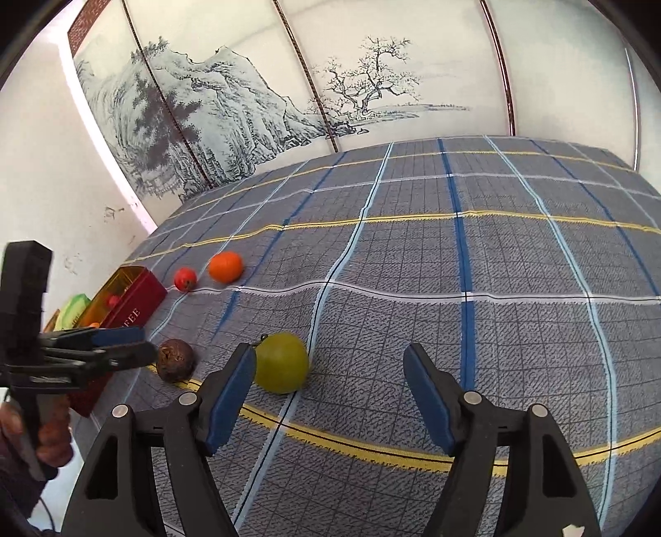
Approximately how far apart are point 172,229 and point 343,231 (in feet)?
1.753

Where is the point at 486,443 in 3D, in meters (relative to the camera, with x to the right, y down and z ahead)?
(0.043, 0.044, 0.048)

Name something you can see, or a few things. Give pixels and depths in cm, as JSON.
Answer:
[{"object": "green fruit", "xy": [282, 362], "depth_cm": 13.6}, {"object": "painted folding screen", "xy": [248, 103], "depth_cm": 59.0}, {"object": "brown fruit", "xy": [176, 359], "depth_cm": 17.8}]

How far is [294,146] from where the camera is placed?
2.211 ft

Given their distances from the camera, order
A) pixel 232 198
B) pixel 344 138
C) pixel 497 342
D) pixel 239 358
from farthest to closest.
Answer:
pixel 344 138
pixel 232 198
pixel 497 342
pixel 239 358

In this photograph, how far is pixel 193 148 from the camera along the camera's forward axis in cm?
72.1

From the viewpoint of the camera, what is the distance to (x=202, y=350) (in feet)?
0.658

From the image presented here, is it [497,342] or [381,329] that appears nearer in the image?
[497,342]

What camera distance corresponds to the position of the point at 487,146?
1.144 ft

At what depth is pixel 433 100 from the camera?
0.461 meters

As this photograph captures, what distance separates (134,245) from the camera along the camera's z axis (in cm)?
101.6

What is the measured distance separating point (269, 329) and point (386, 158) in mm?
372

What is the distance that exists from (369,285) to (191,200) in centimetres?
80.3

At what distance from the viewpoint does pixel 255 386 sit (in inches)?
6.24

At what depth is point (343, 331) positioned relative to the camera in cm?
17.2

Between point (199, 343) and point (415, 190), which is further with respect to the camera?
point (415, 190)

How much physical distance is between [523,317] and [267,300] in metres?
0.207

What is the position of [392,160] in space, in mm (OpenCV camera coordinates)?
(109, -206, 395)
